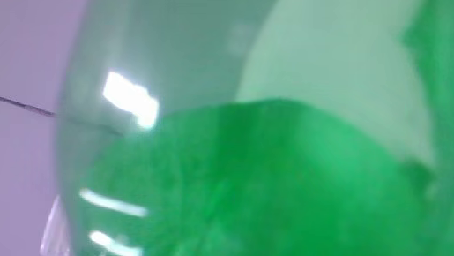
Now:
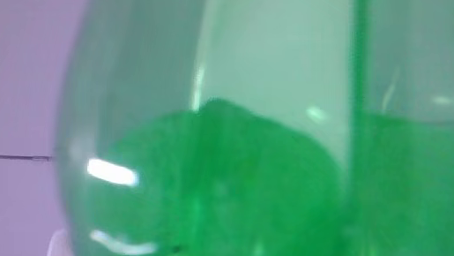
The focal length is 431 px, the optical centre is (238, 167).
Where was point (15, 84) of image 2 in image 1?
[28, 30]
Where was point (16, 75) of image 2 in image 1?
[32, 22]
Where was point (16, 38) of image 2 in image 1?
out of view
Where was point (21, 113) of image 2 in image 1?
[26, 60]
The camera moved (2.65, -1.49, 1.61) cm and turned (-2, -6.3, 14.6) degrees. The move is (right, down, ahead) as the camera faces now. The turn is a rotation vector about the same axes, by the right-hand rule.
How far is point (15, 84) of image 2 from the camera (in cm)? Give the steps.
Match in image 1: (28, 30)
Lens distortion: small
With the camera's turn undone = (28, 30) rotated by (2, 6.3, -14.6) degrees = (54, 70)
Shift in x = 54 − 15 = 39 px
Pixels from centre = 54 − 238 = -184 px
Depth = (focal length × move right − pixels from centre × move ahead) / shift = (431 × 2.65 − (-184) × 1.61) / 39 = (1142.15 − (-296.24)) / 39 = 1438.39 / 39 = 36.9 cm
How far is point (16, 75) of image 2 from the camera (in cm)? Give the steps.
Match in image 1: (32, 22)
Lens distortion: small
With the camera's turn undone = (32, 22) rotated by (2, 6.3, -14.6) degrees = (55, 62)
Shift in x = 55 − 16 = 39 px
Pixels from centre = 55 − 238 = -183 px
Depth = (focal length × move right − pixels from centre × move ahead) / shift = (431 × 2.65 − (-183) × 1.61) / 39 = (1142.15 − (-294.63)) / 39 = 1436.78 / 39 = 36.8 cm
